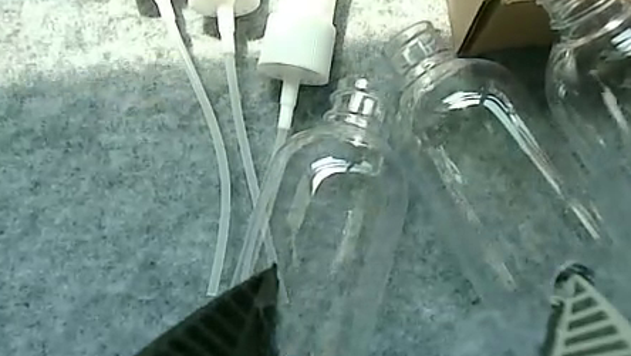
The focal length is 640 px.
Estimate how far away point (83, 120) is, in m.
0.214
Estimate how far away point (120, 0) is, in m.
0.220
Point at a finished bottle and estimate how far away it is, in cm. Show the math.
Location: (518, 155)
Edges: (454, 245), (580, 171)
Size in pixels = √((580 - 454)² + (245 - 171)²) = 146 px
Real size ≈ 4.3 cm
Depth = focal length × real size / size in pixels = 640 × 4.3 / 146 = 18.8 cm
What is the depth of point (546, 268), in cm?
18.5
